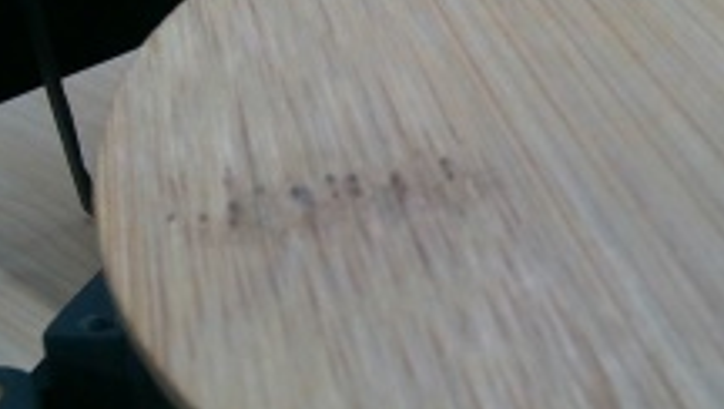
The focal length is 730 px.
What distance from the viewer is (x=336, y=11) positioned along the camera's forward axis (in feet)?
0.297

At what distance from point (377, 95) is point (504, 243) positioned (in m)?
0.024

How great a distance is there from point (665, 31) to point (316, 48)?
42 millimetres

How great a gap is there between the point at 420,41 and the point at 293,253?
34mm

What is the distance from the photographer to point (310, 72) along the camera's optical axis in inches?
3.24

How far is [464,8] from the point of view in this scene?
9.0 centimetres

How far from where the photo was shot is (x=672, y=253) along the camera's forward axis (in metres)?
0.062

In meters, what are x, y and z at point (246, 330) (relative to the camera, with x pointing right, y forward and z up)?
(-0.009, 0.060, -0.010)

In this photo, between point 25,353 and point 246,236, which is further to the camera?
point 25,353

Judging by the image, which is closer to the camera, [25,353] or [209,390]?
[209,390]

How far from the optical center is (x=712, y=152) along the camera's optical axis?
7.0 cm

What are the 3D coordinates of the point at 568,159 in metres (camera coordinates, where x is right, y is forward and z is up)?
(0.020, 0.071, 0.004)

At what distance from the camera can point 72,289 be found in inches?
16.81

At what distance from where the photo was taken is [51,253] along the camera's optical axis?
1.492ft

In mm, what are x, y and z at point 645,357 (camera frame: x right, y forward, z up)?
(22, 56, -12)

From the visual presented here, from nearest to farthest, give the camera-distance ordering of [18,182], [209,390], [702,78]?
[209,390] < [702,78] < [18,182]

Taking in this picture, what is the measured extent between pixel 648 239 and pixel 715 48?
3.2 cm

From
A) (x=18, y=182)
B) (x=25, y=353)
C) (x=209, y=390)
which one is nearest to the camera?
(x=209, y=390)

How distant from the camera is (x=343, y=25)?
88 millimetres

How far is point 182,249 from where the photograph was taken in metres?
0.066

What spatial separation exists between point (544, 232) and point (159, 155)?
0.127ft

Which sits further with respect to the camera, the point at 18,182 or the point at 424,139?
the point at 18,182
